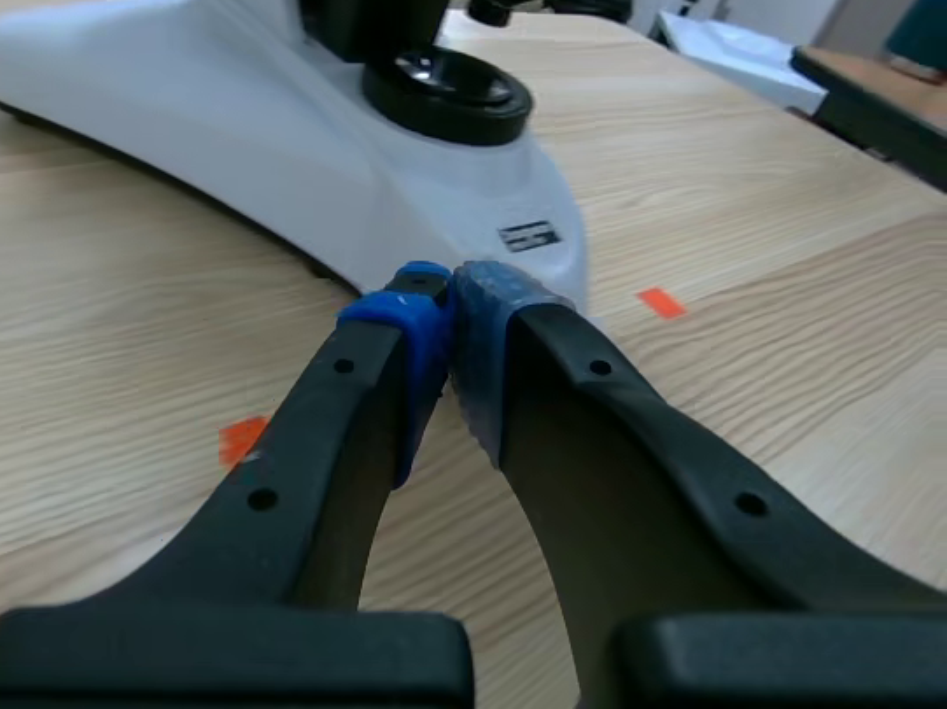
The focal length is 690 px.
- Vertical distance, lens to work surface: 17 cm.
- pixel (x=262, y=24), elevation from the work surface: 7 cm.
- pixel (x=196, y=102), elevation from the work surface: 5 cm.
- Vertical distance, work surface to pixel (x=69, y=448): 0 cm.
